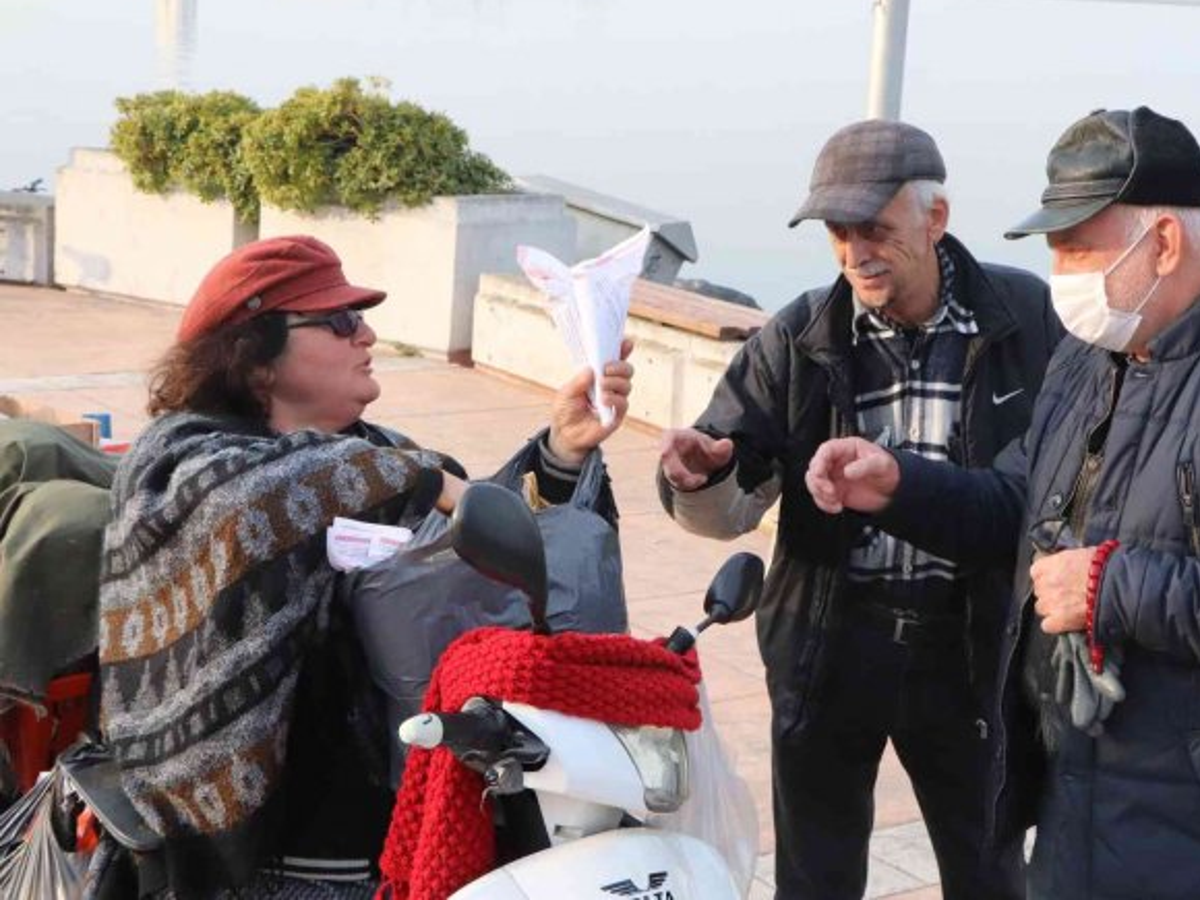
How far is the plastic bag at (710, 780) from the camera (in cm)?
304.3
